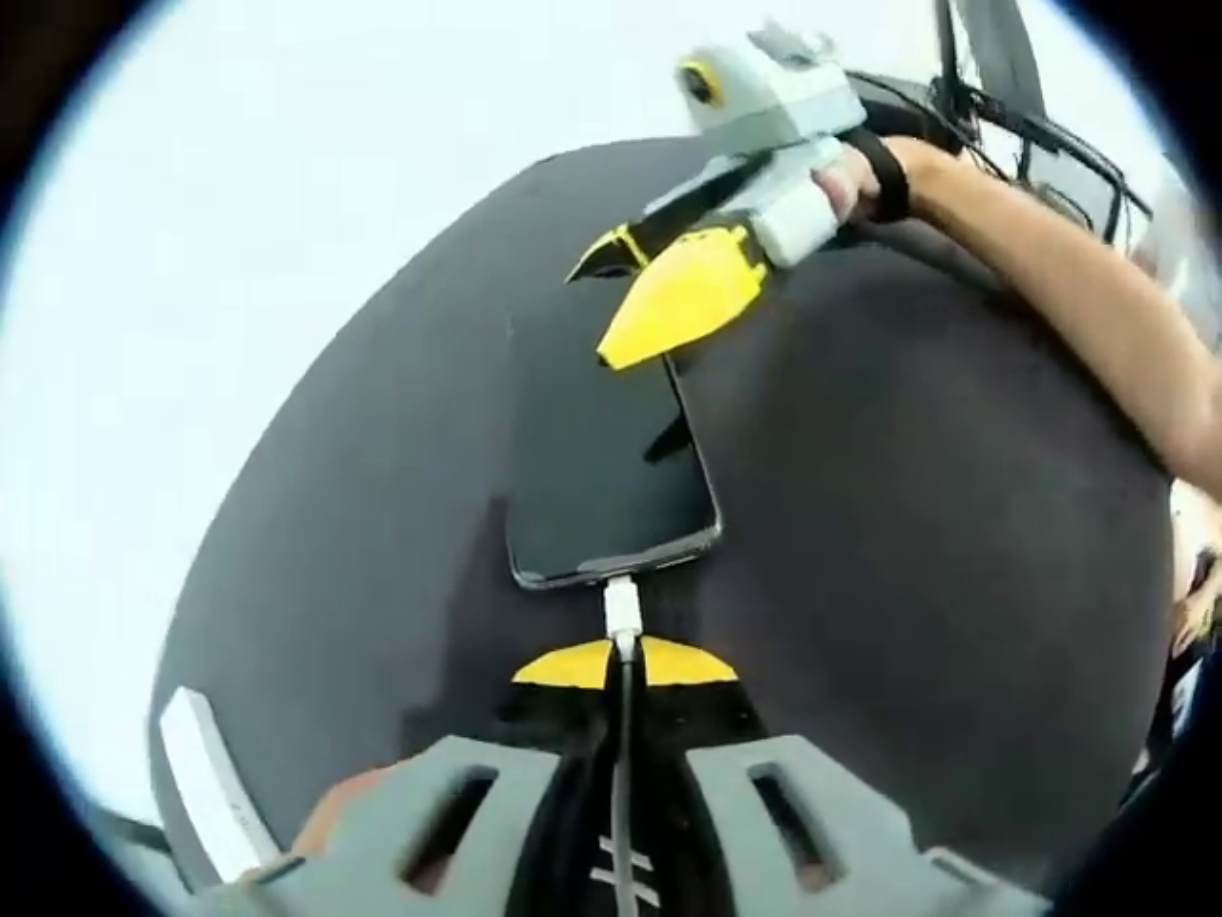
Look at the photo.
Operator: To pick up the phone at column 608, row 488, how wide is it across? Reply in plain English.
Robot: 70 millimeters wide.
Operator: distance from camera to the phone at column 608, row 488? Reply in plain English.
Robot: Roughly 141 millimeters from the viewpoint.
